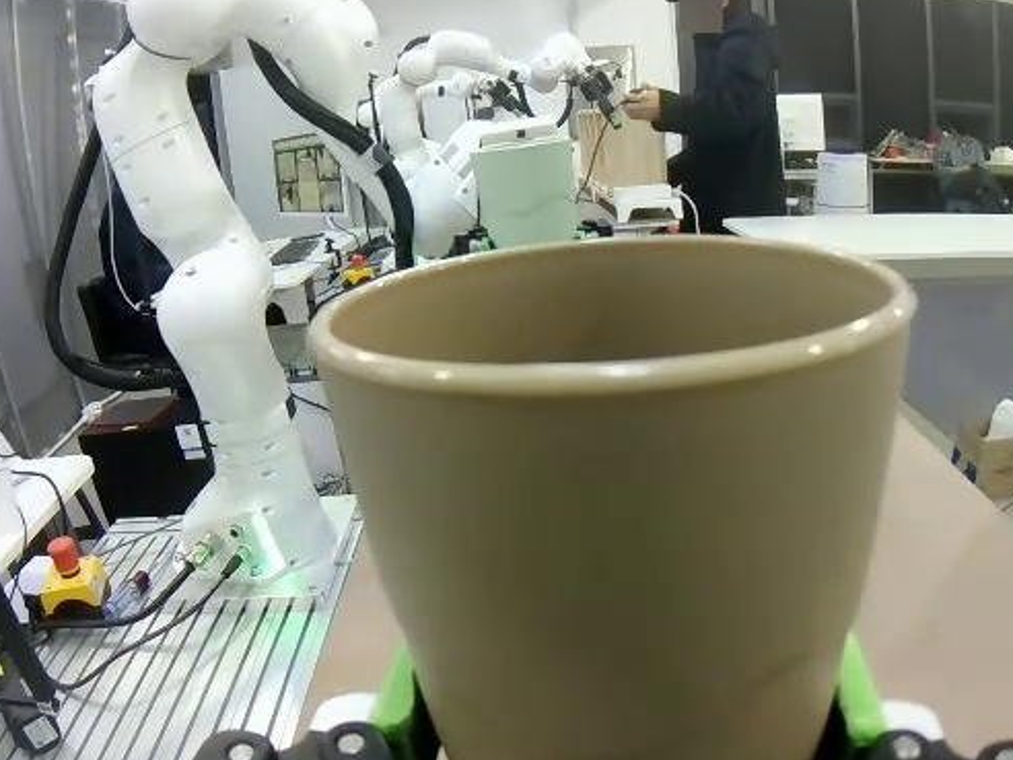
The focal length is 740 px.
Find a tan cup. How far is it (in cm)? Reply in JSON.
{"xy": [614, 445], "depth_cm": 6.0}
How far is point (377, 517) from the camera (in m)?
0.076
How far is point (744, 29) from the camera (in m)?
2.133
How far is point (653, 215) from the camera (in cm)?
225.9
